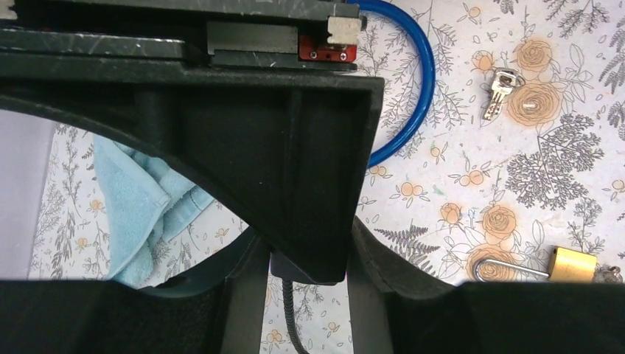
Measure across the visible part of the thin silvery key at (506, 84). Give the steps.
Physical span ≈ 3.7 cm
Endpoints: (499, 112), (511, 69)
Apparent span = √((511 - 499)² + (112 - 69)²) = 45 px
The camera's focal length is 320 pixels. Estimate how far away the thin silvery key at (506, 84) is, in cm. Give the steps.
Depth = focal length × physical span / apparent span = 320 × 3.7 / 45 = 26.3 cm
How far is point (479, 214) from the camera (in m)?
0.281
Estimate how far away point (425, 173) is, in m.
0.296
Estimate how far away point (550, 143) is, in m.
0.265
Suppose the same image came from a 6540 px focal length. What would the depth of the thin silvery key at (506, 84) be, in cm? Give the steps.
Depth = focal length × physical span / apparent span = 6540 × 3.7 / 45 = 537.7 cm
